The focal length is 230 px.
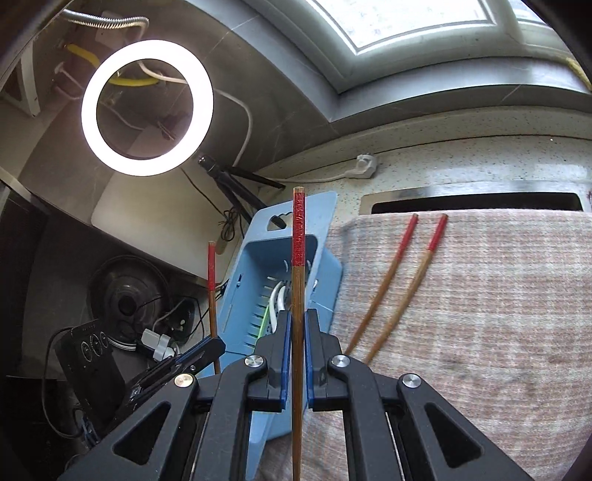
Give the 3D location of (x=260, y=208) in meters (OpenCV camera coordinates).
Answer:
(-0.072, -0.094, 0.429)

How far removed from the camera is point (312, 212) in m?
0.287

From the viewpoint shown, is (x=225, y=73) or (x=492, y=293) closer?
(x=492, y=293)

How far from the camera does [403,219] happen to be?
250mm

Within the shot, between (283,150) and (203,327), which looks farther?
(203,327)

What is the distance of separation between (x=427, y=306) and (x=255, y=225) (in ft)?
0.946

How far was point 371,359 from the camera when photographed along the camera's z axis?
212 millimetres

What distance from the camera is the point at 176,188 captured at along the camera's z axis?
1.492 ft

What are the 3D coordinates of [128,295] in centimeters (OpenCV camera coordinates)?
(-50.7, 11.6, 54.1)

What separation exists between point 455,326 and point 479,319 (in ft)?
0.085

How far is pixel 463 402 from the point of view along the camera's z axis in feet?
0.432

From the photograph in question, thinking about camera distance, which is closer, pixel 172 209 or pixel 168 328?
pixel 172 209

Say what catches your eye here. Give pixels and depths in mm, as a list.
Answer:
- striped cloth (481,315): 155 mm

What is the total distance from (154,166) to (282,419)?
0.445m

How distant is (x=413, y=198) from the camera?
0.285 m

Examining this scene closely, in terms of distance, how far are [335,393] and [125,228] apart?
505 millimetres

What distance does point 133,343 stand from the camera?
1.770ft

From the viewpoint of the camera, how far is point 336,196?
26.9cm
